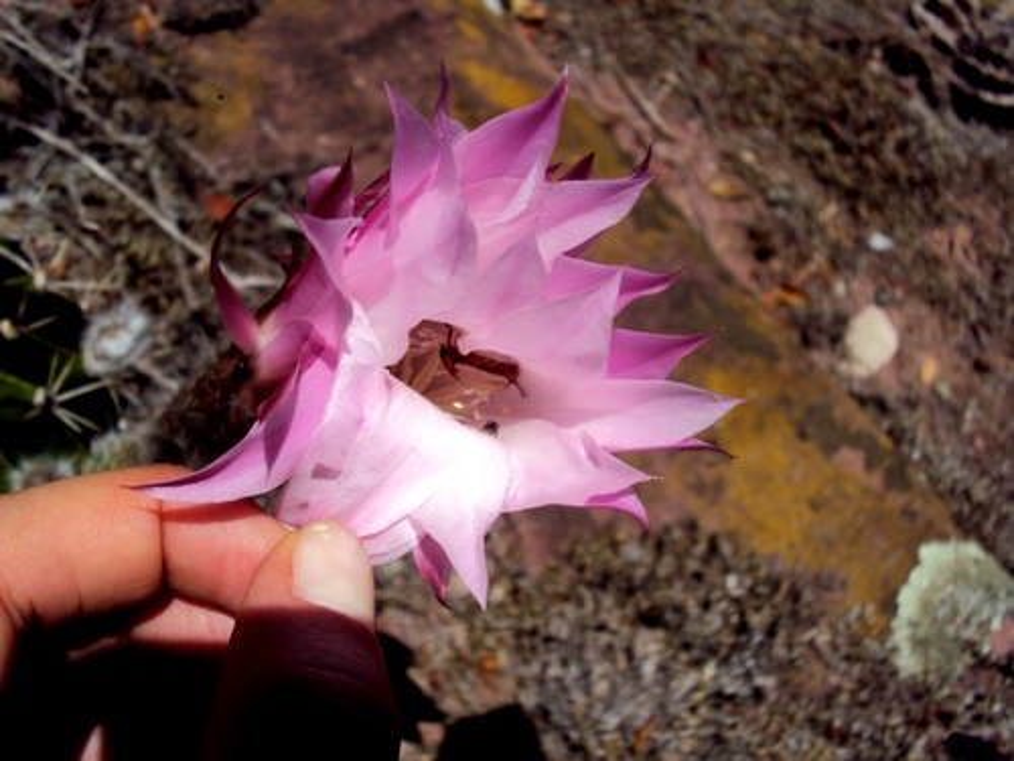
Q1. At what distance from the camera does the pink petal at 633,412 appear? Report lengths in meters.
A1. 0.168 meters from the camera.

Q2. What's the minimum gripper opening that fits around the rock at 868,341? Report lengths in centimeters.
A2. Approximately 1.3 centimeters.

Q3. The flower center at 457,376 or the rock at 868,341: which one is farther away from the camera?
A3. The rock is further.

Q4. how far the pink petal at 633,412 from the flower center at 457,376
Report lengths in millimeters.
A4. It's about 25 millimeters.

